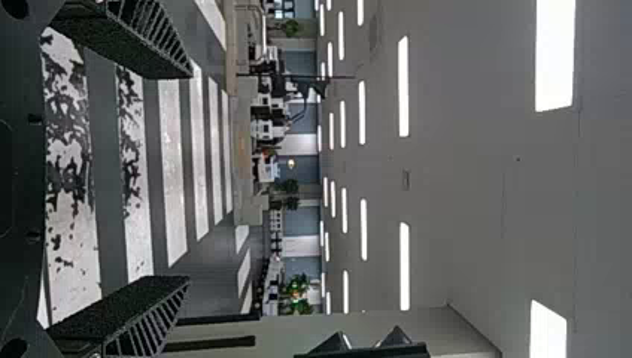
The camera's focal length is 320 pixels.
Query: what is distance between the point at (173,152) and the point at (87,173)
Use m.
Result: 1.48 m
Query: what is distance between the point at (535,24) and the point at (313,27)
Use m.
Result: 14.29 m
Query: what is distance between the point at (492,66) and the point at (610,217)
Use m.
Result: 1.34 m
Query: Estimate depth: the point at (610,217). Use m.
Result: 1.55 m
